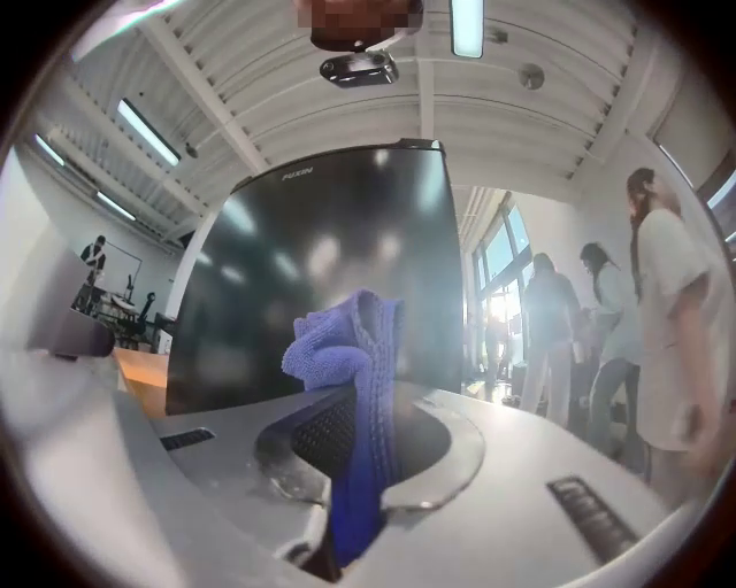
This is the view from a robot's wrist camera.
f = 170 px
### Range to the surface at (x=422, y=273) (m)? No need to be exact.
Around 0.13 m

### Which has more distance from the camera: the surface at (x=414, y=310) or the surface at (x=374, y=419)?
The surface at (x=414, y=310)

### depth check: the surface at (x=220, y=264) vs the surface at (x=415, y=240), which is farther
The surface at (x=220, y=264)

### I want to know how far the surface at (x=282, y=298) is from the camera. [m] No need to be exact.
Around 0.15 m

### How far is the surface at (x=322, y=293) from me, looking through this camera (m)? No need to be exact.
Around 0.14 m

